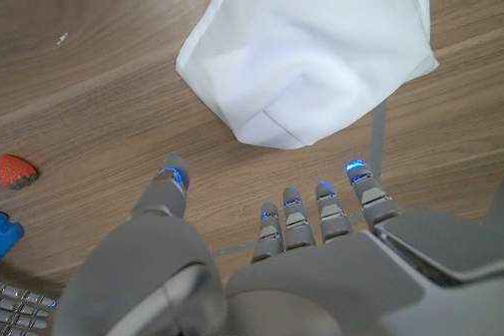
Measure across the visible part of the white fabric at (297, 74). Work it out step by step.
Real size ≈ 28.6 cm
Edges: (180, 74), (423, 74)
Size in pixels = 423 − 180 = 243 px
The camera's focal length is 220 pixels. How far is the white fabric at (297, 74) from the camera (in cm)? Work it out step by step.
Depth = focal length × real size / size in pixels = 220 × 28.6 / 243 = 25.9 cm
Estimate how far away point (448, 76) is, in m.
0.29
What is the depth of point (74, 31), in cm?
25.7
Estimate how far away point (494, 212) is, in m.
0.49
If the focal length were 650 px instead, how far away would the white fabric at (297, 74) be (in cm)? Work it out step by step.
Depth = focal length × real size / size in pixels = 650 × 28.6 / 243 = 76.5 cm
